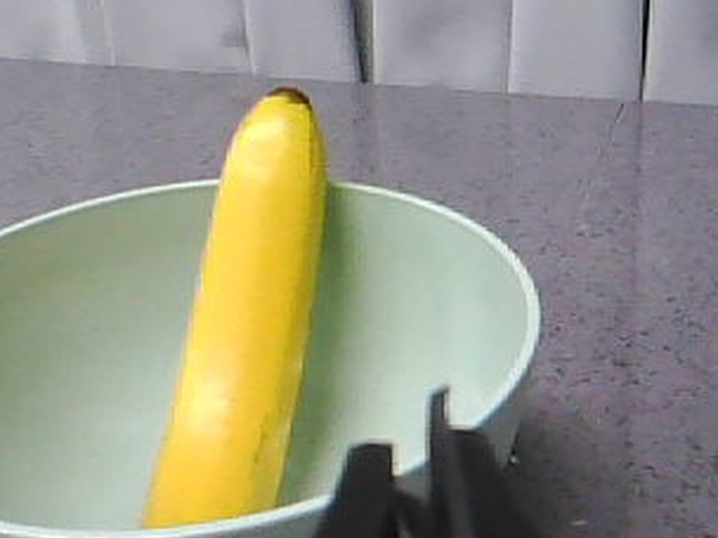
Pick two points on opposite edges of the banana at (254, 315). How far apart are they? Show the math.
Real size: about 4.0 cm
Opposite edges: (194, 302), (311, 328)
Size in the image = sqrt((311 - 194)^2 + (328 - 302)^2) = 120 px
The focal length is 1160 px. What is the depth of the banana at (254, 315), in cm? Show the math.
Distance from the camera = focal length * real size / size in the image = 1160 * 4.0 / 120 = 38.7 cm
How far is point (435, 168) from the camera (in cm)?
68.5
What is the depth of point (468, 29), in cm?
80.3
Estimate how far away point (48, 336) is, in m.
0.41
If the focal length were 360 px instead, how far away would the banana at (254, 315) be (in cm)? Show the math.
Distance from the camera = focal length * real size / size in the image = 360 * 4.0 / 120 = 12.0 cm
